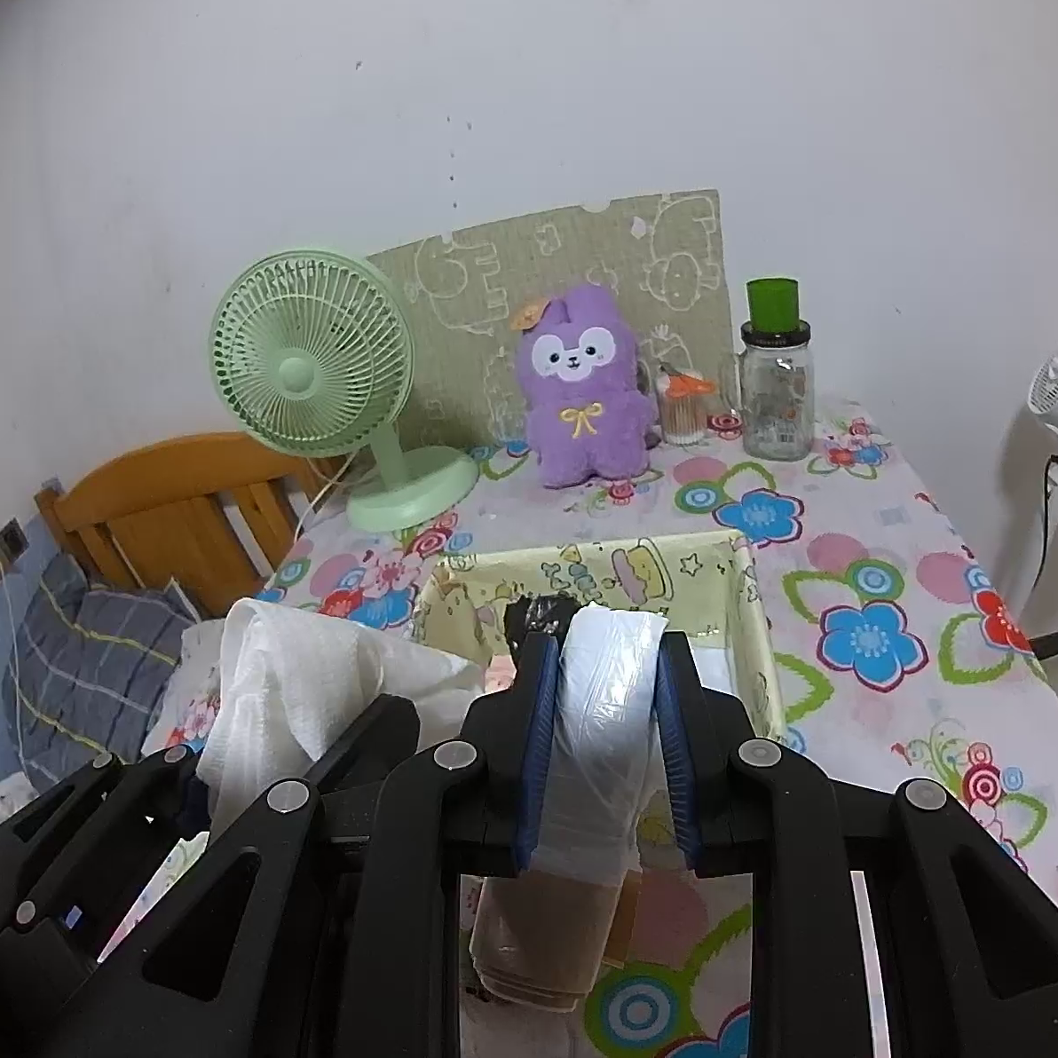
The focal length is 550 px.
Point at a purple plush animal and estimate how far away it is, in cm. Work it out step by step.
Position in the image: (590, 419)
Opposite edges: (525, 394), (635, 377)
Apparent size = √((635 − 525)² + (394 − 377)²) = 111 px
Physical size ≈ 12.0 cm
Distance = focal length × physical size ÷ apparent size = 550 × 12.0 ÷ 111 = 59.5 cm
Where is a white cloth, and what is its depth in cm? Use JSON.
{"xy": [299, 675], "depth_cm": 10.0}
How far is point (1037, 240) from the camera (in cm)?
50.5
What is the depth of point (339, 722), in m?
0.106
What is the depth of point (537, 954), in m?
0.085
